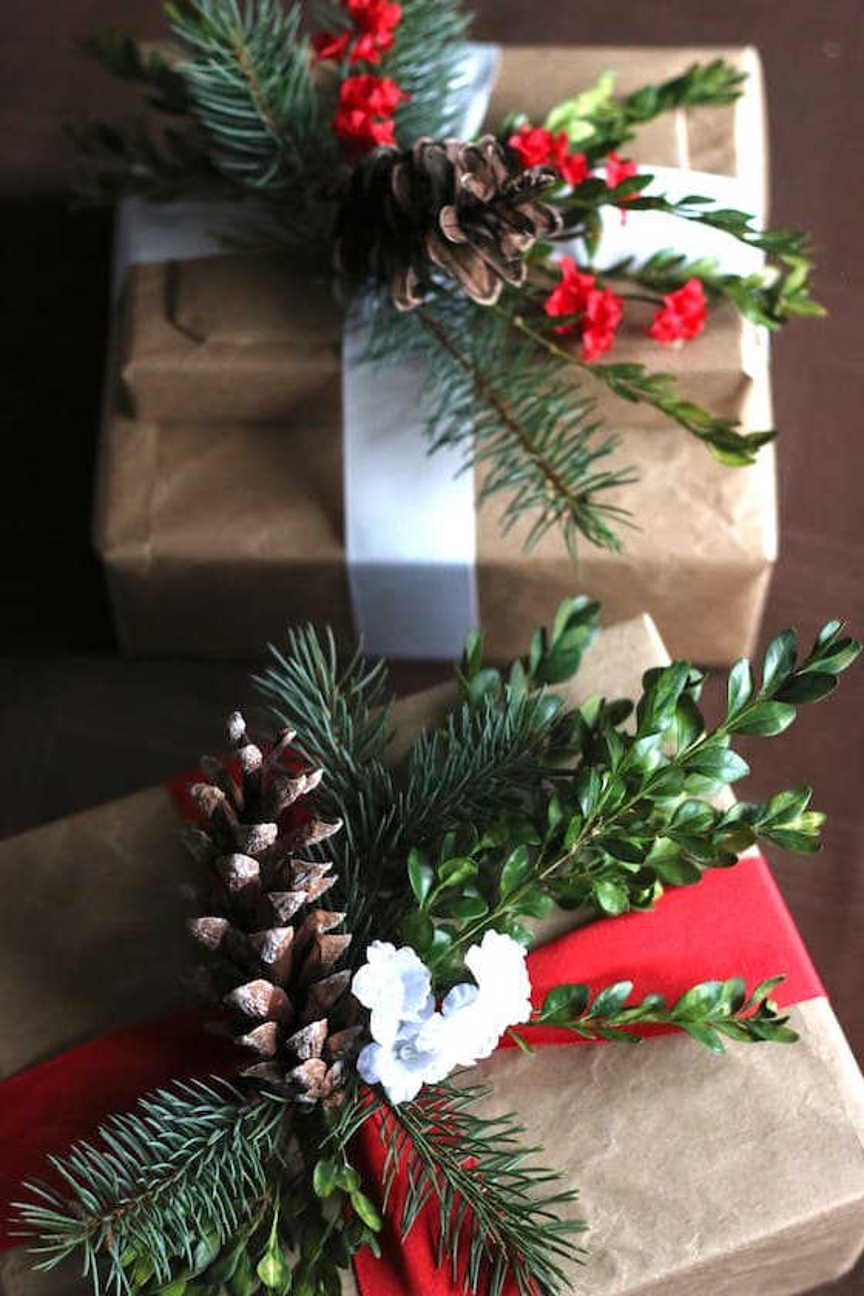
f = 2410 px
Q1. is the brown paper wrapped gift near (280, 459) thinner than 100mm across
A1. no

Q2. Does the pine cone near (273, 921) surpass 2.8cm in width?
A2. yes

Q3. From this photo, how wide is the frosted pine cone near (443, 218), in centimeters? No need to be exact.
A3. 5cm

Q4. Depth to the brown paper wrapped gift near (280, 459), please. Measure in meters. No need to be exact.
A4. 0.83m

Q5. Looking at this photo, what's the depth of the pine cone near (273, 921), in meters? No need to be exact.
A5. 0.63m

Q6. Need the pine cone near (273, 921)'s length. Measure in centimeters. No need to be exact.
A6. 11cm

